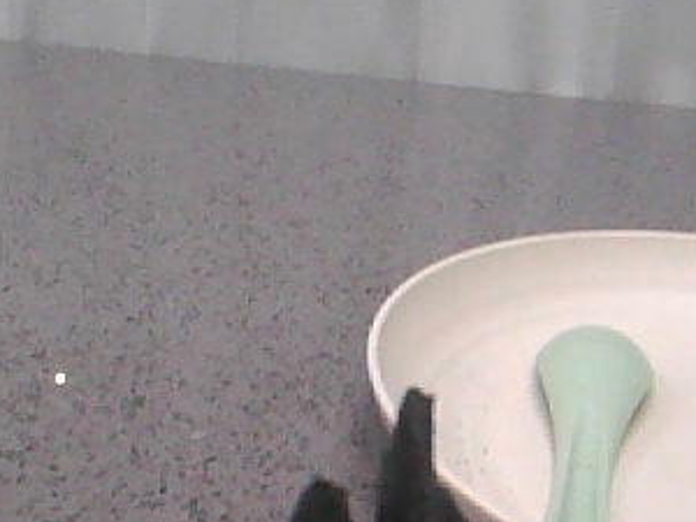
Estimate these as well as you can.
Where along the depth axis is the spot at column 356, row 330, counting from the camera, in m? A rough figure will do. 0.39
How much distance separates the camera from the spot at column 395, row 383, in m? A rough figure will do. 0.31
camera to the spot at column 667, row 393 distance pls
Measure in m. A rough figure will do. 0.35
